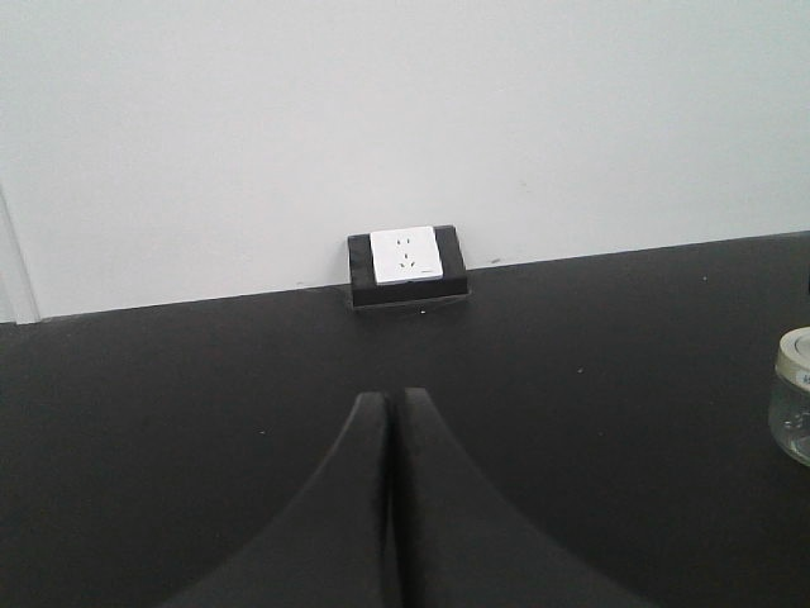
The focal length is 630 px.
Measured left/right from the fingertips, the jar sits 26.9 centimeters to the right.
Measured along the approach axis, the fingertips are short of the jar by 25.3 centimeters.
